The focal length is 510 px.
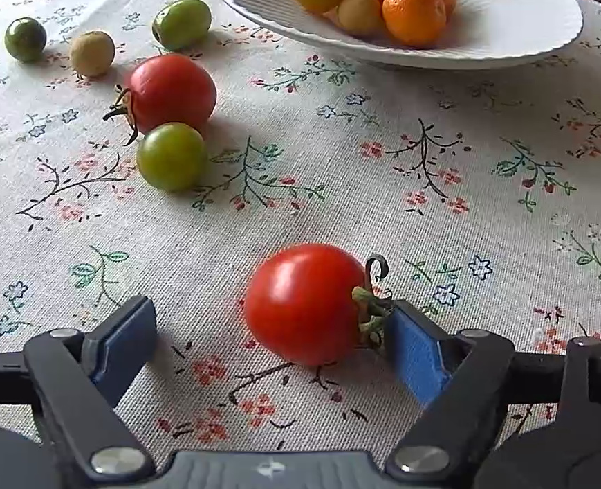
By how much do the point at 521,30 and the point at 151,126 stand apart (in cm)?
19.8

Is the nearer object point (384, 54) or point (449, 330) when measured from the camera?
point (449, 330)

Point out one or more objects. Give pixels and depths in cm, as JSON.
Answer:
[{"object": "small red tomato", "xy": [304, 303], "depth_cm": 13.9}]

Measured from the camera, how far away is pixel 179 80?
200mm

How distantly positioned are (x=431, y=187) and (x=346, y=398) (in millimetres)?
98

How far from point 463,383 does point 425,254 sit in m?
0.106

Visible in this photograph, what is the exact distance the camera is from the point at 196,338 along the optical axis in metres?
0.158

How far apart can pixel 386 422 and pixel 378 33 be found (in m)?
0.199

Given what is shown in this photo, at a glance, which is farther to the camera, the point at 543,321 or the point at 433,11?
the point at 433,11

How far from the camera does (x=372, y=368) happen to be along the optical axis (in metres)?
0.154

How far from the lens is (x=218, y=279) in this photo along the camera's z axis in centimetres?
17.2

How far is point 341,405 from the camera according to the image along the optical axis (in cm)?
14.6

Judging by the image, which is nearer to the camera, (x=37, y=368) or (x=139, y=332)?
(x=37, y=368)

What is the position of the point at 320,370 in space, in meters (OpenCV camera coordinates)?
(0.006, 0.038, 0.153)

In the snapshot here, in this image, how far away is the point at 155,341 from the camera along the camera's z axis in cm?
15.0

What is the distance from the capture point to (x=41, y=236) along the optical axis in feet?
0.594

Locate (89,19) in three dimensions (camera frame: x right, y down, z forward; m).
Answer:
(-0.138, -0.145, 0.294)

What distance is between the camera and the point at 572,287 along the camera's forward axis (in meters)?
0.171
